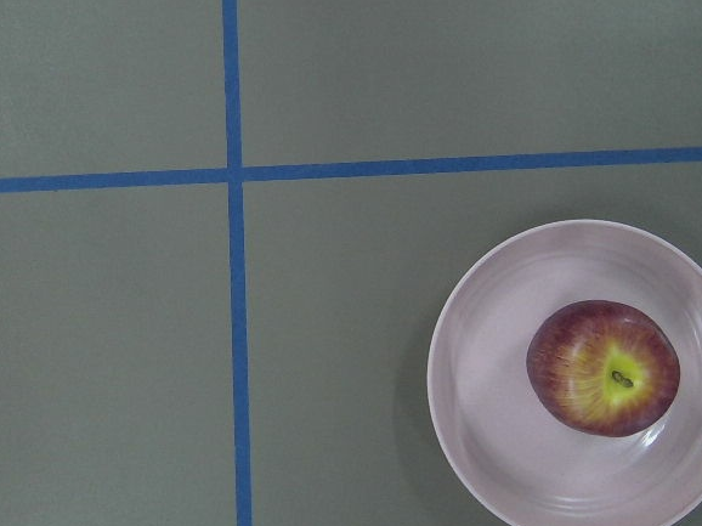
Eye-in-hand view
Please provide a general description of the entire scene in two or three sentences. The photograph shows a grey surface crossed by two blue lines that meet at roughly a right angle. At the lower right, a pale pink bowl holds a single red and yellow apple. The remainder of the surface is clear.
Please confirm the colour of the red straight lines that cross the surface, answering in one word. Blue
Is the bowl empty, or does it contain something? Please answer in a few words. It contains one apple.
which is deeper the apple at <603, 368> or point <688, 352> Out of the apple at <603, 368> and point <688, 352>, the one further from the camera is point <688, 352>.
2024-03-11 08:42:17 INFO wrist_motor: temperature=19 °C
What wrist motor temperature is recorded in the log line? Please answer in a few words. 19 °C
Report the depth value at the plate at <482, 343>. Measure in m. The depth of the plate at <482, 343> is 0.371 m.
